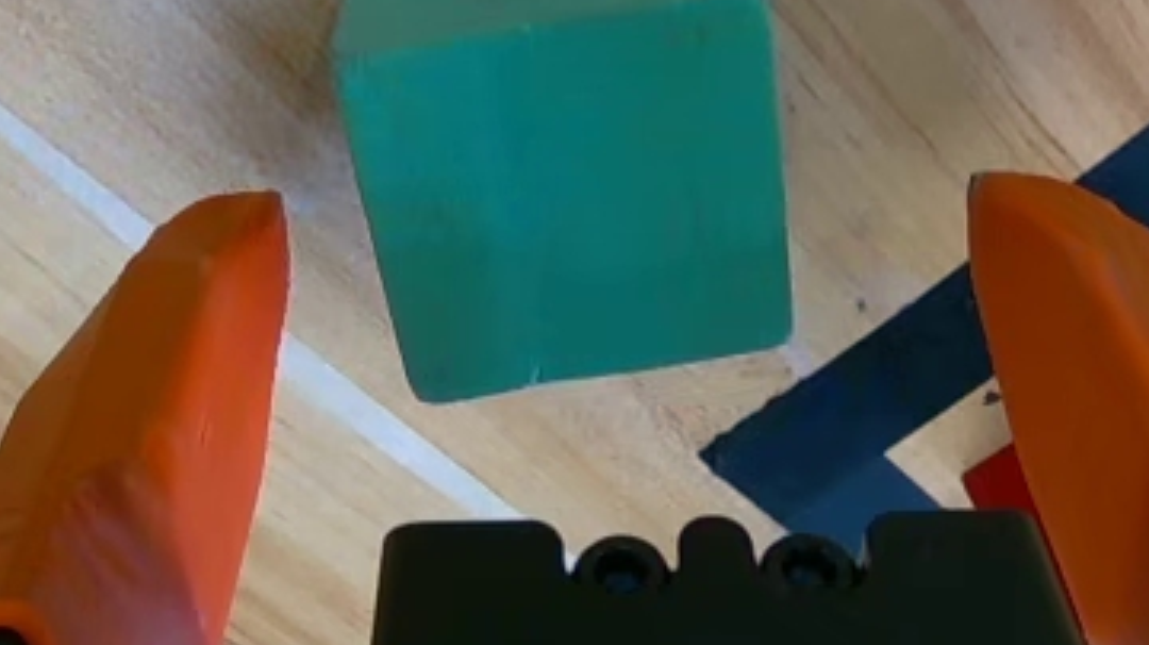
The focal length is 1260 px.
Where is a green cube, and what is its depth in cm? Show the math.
Location: (550, 68)
Endpoints: (358, 174), (777, 104)
Apparent size = √((777 − 358)² + (174 − 104)²) = 425 px
Real size ≈ 4.0 cm
Distance from the camera = focal length × real size ÷ apparent size = 1260 × 4.0 ÷ 425 = 11.9 cm
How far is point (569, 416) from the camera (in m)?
0.185
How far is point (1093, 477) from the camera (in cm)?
11.4
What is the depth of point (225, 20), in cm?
15.4
